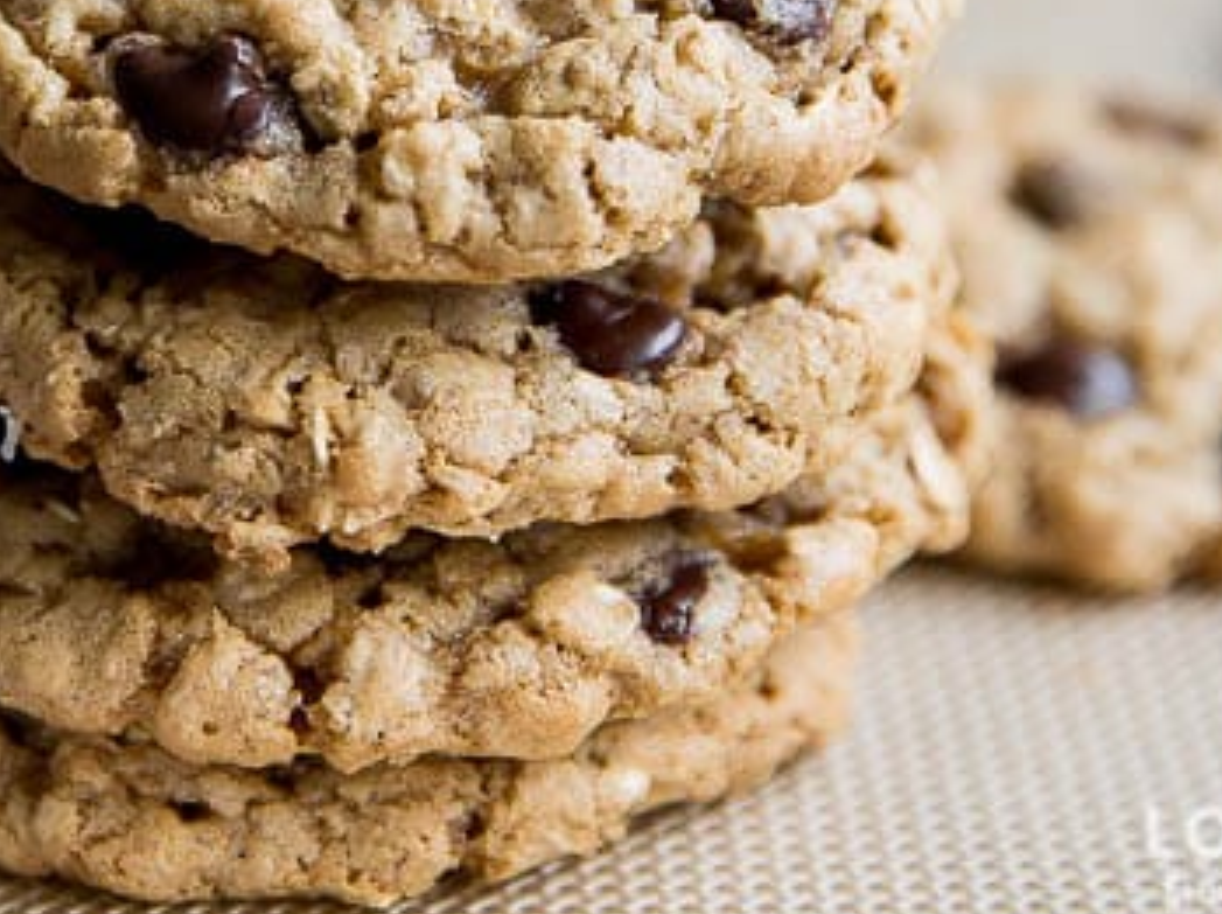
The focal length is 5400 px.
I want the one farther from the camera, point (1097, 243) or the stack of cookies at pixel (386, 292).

Point (1097, 243).

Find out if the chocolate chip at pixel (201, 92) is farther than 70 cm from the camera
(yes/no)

No.

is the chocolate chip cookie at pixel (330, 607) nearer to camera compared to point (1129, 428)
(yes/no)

Yes.

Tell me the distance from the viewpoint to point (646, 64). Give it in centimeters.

33.7 cm.

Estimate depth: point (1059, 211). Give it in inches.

16.5 in.

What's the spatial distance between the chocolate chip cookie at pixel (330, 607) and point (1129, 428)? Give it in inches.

3.2 in.

